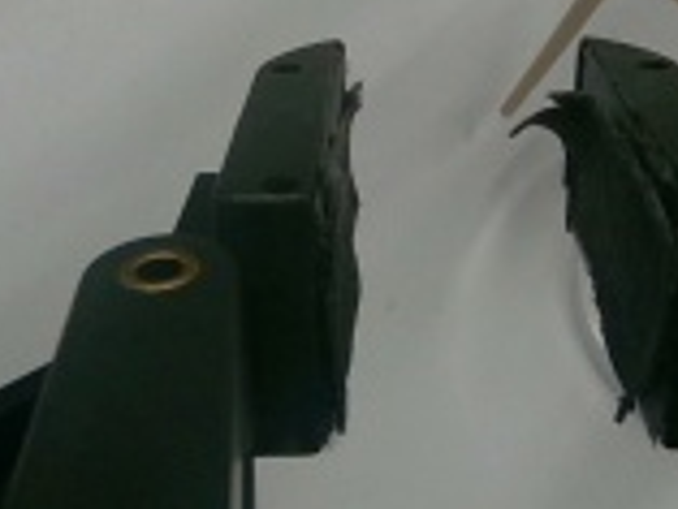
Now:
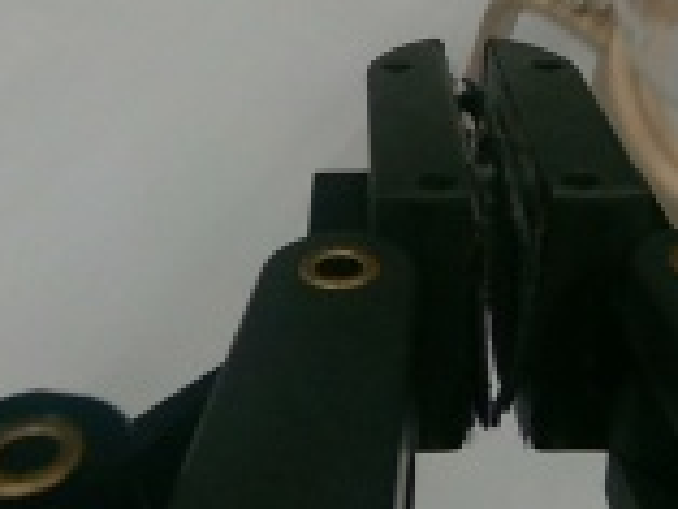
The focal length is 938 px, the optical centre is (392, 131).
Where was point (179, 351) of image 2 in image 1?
hidden
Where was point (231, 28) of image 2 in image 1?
out of view
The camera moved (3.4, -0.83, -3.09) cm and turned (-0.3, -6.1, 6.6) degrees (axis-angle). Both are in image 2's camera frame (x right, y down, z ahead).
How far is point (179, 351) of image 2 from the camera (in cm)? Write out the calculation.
Same point in image 1: hidden, so can't triangulate
Depth by eye ≈ 24.3 cm
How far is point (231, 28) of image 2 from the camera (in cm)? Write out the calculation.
Same point in image 1: out of view, so can't triangulate
Depth by eye ≈ 30.0 cm
